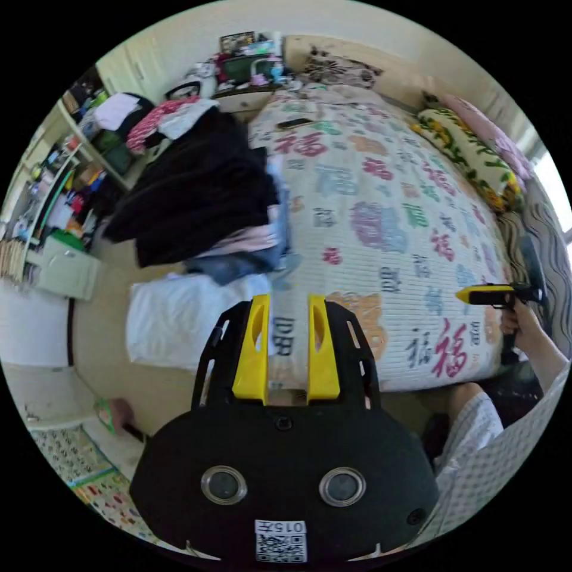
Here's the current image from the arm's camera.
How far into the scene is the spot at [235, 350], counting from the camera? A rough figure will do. Estimated at 8 cm.
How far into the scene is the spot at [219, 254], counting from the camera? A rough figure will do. Estimated at 24 cm.
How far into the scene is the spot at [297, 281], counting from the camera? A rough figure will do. Estimated at 35 cm.
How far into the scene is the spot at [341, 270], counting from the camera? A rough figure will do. Estimated at 35 cm.
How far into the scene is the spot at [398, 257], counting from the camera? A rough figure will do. Estimated at 36 cm.
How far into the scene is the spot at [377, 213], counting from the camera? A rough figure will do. Estimated at 39 cm.
